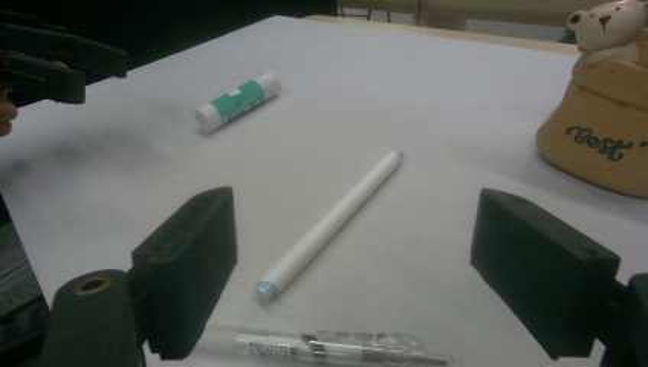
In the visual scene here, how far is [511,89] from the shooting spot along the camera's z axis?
1.074 feet

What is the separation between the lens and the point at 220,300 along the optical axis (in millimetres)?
184

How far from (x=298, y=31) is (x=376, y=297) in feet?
1.637

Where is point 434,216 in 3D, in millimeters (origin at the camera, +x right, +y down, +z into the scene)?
(72, 20, 214)

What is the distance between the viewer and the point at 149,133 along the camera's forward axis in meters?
0.340

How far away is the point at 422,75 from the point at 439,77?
1.8cm

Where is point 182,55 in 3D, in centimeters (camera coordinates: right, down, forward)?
(-22.1, -20.3, 51.9)

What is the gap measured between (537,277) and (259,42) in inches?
21.24

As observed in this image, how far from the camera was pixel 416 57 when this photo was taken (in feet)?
1.364

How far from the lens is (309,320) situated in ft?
0.557

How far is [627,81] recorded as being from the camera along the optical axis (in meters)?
0.175

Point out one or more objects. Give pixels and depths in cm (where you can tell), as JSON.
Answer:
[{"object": "clear pen", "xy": [329, 349]}, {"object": "white pen", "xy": [329, 216], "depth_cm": 21.2}, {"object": "tan bear holder", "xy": [604, 130], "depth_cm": 19.3}]

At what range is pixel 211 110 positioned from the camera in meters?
0.318

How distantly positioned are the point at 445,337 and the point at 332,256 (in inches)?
2.91

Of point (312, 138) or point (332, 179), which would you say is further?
point (312, 138)

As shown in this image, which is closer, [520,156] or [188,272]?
[188,272]

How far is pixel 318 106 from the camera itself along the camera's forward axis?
0.345 m
